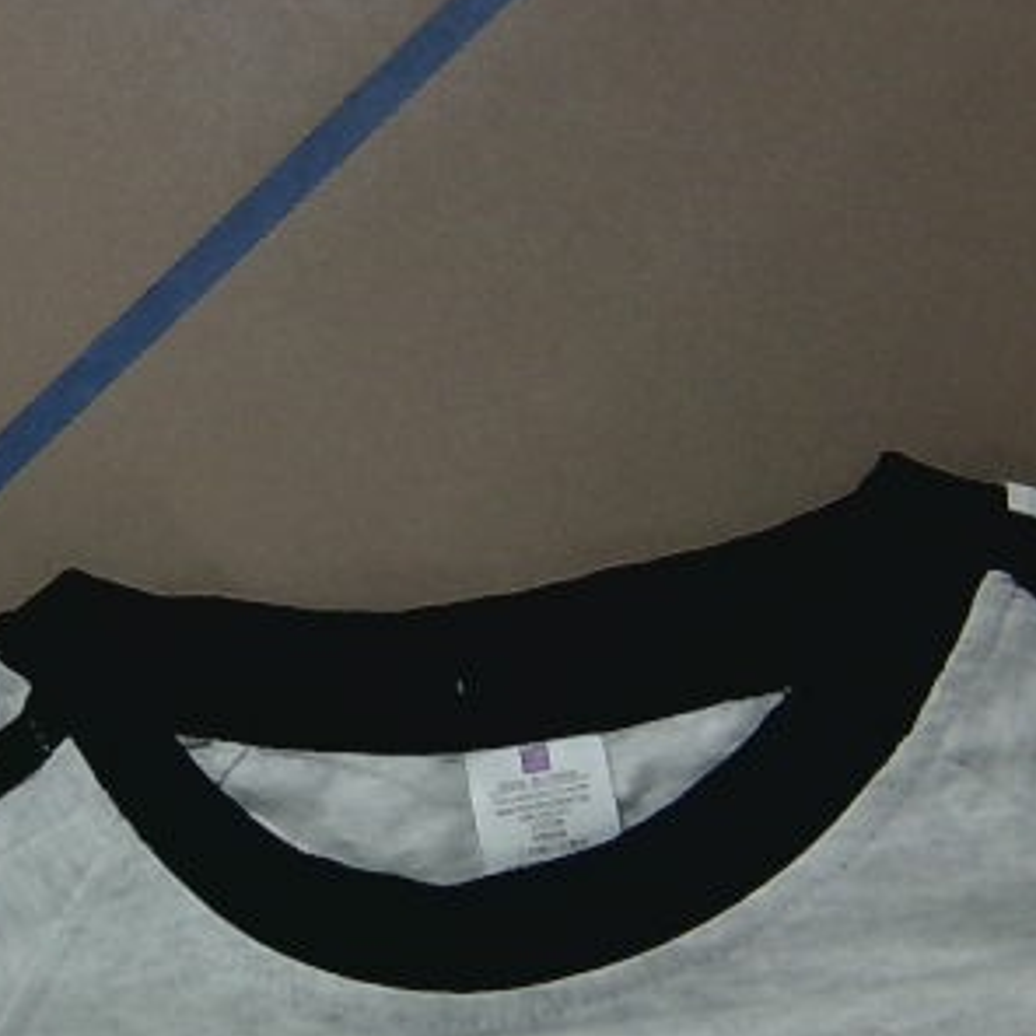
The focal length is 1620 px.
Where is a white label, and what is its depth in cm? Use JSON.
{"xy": [547, 806], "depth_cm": 30.2}
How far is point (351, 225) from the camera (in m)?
0.335
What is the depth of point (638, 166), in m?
0.321
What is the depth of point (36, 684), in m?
0.330
